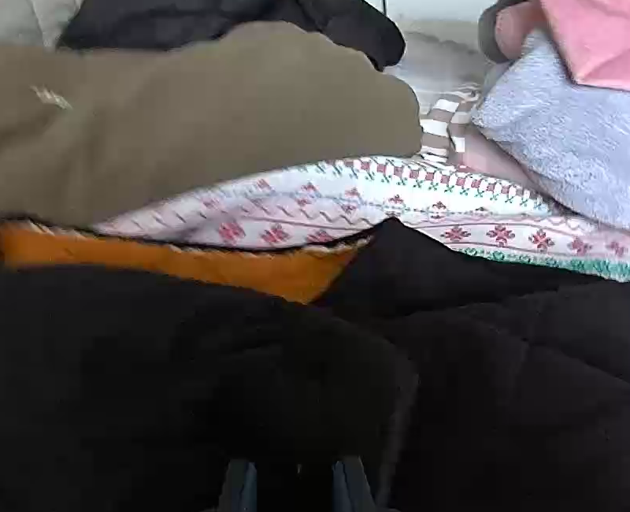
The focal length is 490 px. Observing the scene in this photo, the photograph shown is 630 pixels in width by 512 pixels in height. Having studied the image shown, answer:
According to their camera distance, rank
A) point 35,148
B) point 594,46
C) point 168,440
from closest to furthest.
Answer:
point 168,440
point 594,46
point 35,148

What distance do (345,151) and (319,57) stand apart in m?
0.107

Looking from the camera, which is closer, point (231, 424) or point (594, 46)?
point (231, 424)

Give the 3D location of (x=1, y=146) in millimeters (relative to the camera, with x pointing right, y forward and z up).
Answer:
(-233, 308, 93)

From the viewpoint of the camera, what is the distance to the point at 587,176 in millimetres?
269

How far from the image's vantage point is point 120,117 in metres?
0.346

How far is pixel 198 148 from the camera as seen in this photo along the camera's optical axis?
0.329 metres

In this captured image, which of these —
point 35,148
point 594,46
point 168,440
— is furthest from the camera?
point 35,148

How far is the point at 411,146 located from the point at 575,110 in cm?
12.8

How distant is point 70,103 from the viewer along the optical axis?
0.368 m

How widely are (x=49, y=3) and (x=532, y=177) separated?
98.6cm

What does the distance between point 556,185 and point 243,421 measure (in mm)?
252

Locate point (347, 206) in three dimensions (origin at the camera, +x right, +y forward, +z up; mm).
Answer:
(21, 310, 32)

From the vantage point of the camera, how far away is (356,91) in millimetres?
363

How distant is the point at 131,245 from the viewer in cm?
23.9

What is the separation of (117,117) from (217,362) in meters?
0.272

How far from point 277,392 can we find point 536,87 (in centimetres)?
24.0

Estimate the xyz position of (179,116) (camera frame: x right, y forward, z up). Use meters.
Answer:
(-0.098, 0.345, 0.106)

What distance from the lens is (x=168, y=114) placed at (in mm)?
347

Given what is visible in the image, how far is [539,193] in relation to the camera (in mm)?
312

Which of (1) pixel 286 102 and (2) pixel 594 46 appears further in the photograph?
(1) pixel 286 102

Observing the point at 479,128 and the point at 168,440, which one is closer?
the point at 168,440

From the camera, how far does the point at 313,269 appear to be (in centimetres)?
24.3
